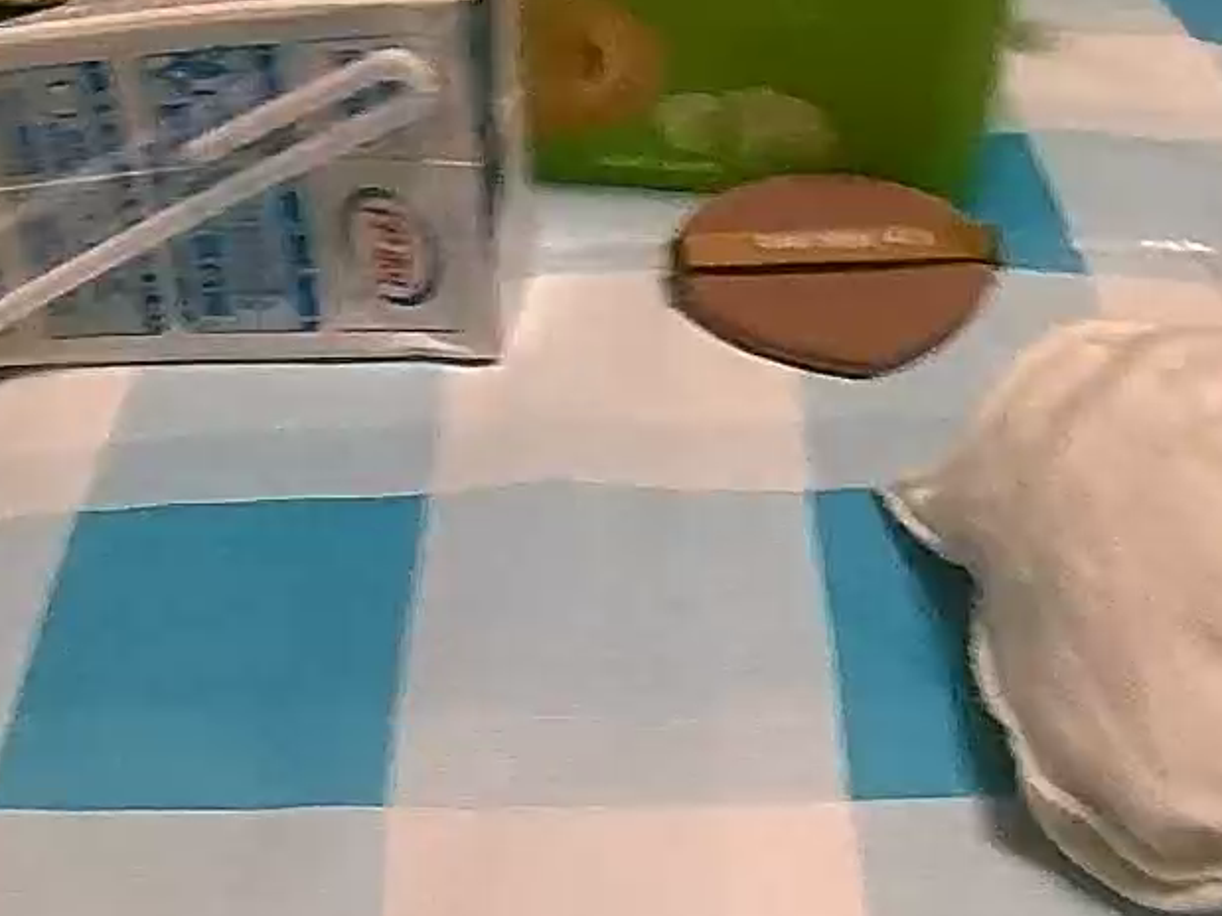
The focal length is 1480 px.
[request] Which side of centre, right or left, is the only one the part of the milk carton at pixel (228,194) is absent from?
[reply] right
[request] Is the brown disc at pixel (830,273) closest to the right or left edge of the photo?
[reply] right
